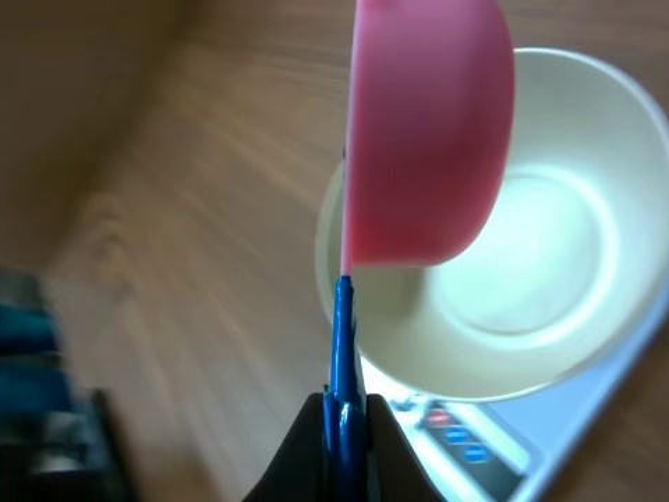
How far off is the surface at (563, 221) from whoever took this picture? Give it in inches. 9.2in.
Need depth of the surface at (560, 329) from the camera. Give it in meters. 0.220m.
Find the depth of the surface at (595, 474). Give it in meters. 0.227m.
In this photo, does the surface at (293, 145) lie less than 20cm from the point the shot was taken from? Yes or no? No.
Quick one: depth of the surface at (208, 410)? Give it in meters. 0.442m.
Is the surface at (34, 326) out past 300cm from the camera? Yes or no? No.
